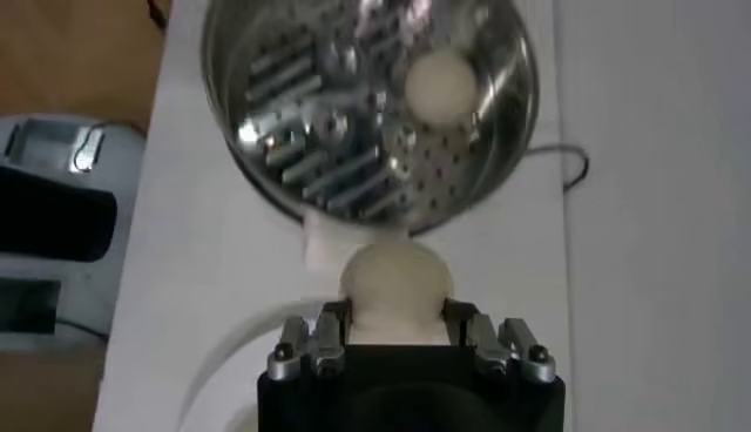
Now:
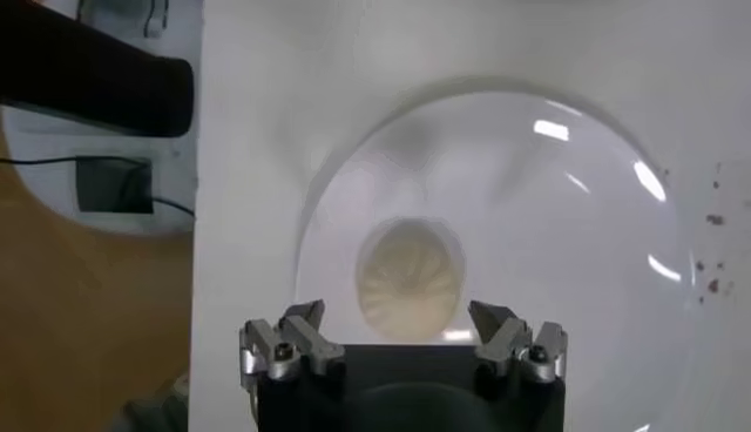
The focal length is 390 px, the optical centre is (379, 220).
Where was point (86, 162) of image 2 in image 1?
out of view
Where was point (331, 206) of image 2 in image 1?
[205, 398]
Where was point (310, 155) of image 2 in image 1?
[195, 354]
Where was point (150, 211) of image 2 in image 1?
[51, 332]
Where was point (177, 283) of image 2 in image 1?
[67, 397]
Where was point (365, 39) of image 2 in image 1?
[244, 270]
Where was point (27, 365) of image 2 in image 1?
out of view
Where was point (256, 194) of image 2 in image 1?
[150, 383]
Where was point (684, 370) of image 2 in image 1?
out of view
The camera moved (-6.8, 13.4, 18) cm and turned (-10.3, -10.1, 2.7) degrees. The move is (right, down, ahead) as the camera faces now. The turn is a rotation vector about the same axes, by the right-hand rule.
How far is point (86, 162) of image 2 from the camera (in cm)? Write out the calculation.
In image 1: out of view, so can't triangulate
Estimated depth ≈ 84.8 cm
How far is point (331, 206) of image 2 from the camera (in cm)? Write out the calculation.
In image 1: (205, 398)
Lens distortion: small
With the camera's turn undone = (205, 398) rotated by (10.3, 10.1, -2.7) degrees = (296, 317)
Parallax in y = 317 − 206 = 111 px
Pixels from centre = 317 − 220 = 97 px
Depth = (focal length × move down − pixels from centre × move ahead) ÷ parallax = (390 × 13.4 − 97 × 18) ÷ 111 = (5226 − 1746) ÷ 111 = 3480 ÷ 111 = 31.4 cm
